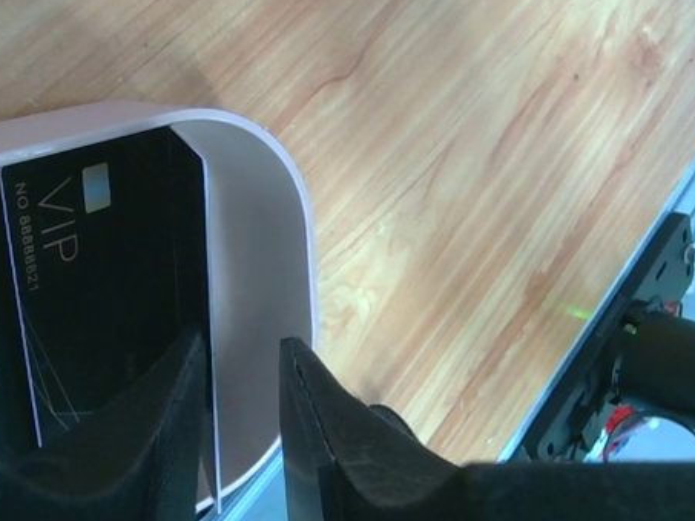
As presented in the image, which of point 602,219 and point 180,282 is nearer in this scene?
point 180,282

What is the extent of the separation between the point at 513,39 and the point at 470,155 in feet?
0.173

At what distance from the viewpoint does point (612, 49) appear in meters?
0.359

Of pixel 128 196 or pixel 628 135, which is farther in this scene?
pixel 628 135

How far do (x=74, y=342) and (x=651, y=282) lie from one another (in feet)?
1.303

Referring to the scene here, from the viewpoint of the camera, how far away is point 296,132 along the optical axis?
0.713 ft

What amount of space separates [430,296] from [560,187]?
108 millimetres

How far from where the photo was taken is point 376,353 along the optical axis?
28.0 centimetres

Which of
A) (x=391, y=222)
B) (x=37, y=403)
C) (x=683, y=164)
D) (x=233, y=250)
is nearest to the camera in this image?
(x=37, y=403)

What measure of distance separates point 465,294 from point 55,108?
21.1 cm

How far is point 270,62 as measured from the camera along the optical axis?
0.202m

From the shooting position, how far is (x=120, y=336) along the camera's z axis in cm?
17.6

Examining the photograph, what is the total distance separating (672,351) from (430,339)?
0.189 metres

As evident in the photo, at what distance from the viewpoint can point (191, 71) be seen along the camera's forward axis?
0.596 ft

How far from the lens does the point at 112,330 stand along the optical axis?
0.571ft

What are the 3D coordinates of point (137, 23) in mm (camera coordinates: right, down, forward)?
(-55, -62, 167)

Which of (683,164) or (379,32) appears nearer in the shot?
(379,32)

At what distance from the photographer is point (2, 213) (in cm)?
14.4

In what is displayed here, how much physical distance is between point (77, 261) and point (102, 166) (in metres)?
0.025

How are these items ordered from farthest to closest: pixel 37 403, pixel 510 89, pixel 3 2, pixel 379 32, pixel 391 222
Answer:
pixel 510 89
pixel 391 222
pixel 379 32
pixel 37 403
pixel 3 2

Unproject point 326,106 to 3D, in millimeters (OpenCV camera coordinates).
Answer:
(-8, -52, 224)

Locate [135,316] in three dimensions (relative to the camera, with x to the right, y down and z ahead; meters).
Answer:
(-0.059, 0.016, 0.177)

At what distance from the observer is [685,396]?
40.9cm
